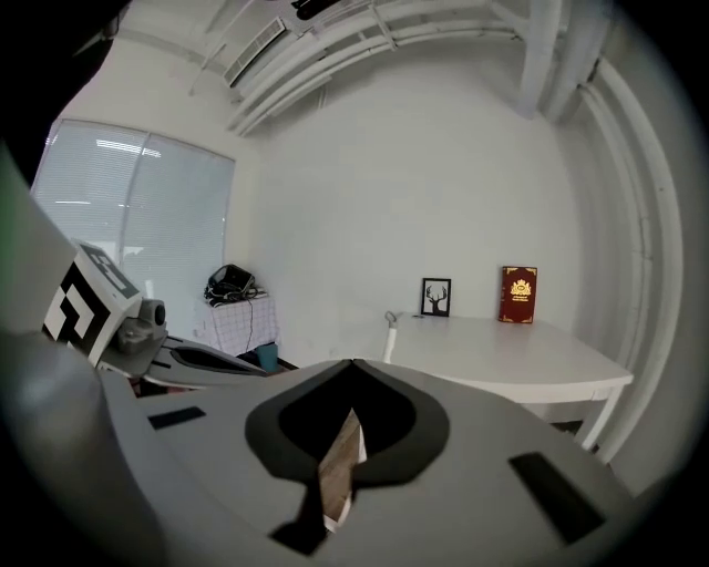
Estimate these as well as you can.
[request] i need the depth for the spot at pixel (316, 348)
[reply] 129.7 centimeters
[request] How far away from the viewer does the spot at pixel (269, 223) sit?
[reply] 156.2 centimeters
[request] Okay, the spot at pixel (421, 323) versus the spot at pixel (389, 167): which one's closer to the camera?
[reply] The spot at pixel (421, 323)
[request] Along the viewing direction, how far away is the spot at pixel (394, 240)?
[reply] 96.2 centimeters
